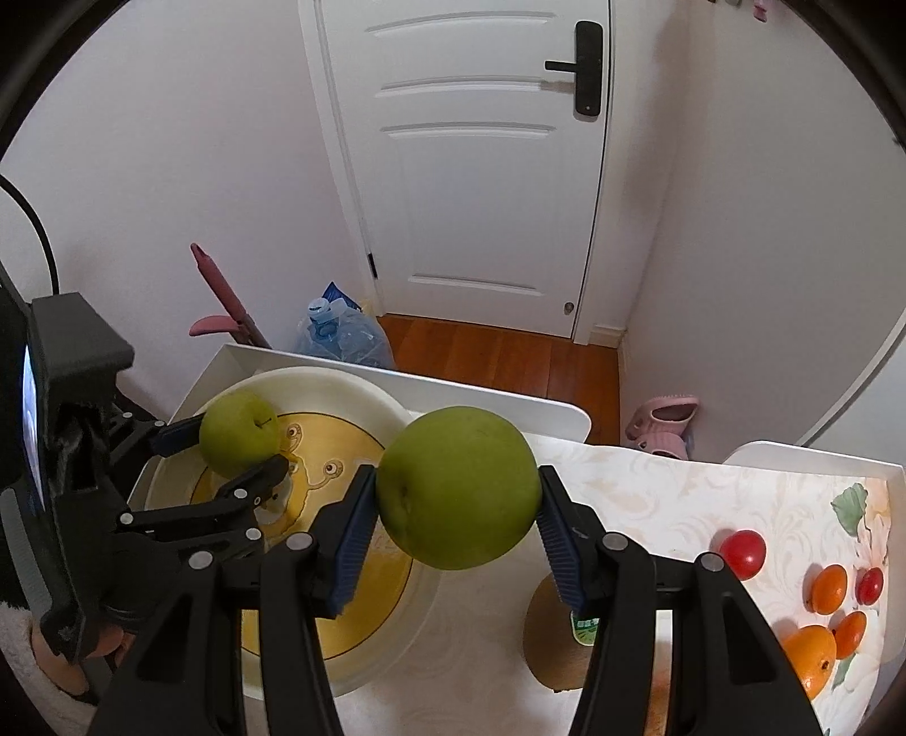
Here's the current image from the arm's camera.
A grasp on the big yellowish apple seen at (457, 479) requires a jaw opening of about 2.0 in.
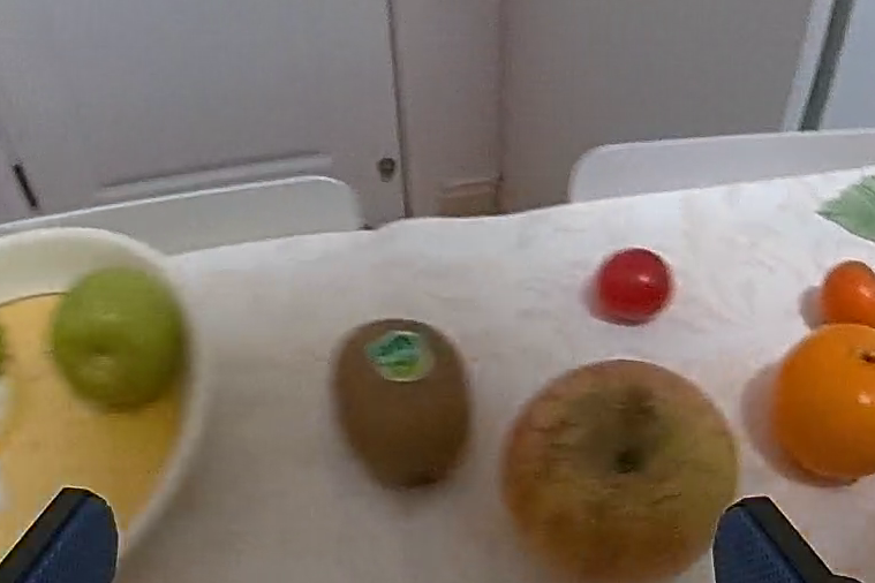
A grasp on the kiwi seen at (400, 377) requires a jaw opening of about 1.8 in.
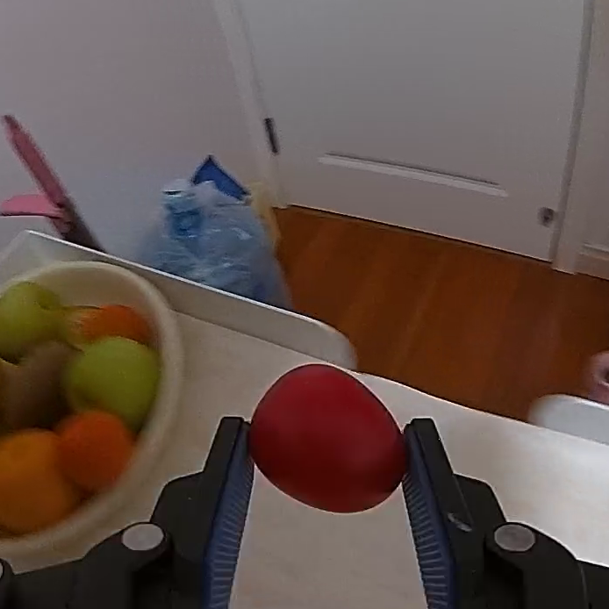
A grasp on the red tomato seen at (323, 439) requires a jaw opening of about 1.4 in.
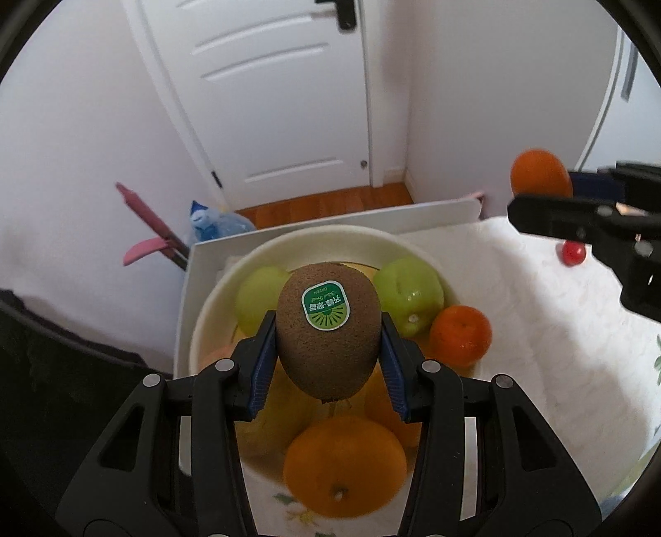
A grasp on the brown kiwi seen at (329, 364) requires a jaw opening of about 1.6 in.
